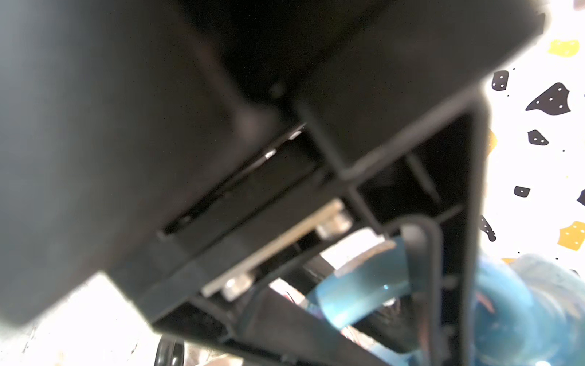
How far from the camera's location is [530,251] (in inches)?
15.34

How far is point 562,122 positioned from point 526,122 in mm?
36

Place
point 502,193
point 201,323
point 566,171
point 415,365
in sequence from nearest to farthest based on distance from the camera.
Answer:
point 201,323
point 415,365
point 566,171
point 502,193

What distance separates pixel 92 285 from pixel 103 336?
76mm

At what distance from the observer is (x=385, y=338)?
0.070 meters

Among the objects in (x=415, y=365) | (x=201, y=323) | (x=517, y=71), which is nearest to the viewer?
(x=201, y=323)

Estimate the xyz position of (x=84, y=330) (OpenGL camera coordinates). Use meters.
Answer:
(-0.270, -0.179, -0.302)

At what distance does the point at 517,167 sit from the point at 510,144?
0.034 m

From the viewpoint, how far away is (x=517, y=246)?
15.92 inches

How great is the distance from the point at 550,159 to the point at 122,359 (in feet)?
2.016

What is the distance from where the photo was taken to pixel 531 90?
1.184 feet

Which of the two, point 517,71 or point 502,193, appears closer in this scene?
point 517,71

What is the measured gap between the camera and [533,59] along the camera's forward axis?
1.161 ft

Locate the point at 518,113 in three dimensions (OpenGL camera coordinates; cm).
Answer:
(33.0, 9.4, -37.7)

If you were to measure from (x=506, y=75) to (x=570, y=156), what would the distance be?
5.26 inches

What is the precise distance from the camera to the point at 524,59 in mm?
362

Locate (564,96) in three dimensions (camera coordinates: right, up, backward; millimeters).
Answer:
(349, 103, -333)

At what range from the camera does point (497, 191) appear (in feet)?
1.368

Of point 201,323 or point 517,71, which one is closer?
point 201,323

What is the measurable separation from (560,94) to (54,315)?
28.25 inches

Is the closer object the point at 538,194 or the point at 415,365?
the point at 415,365

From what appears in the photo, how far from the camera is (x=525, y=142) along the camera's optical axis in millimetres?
375

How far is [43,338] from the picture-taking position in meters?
0.289
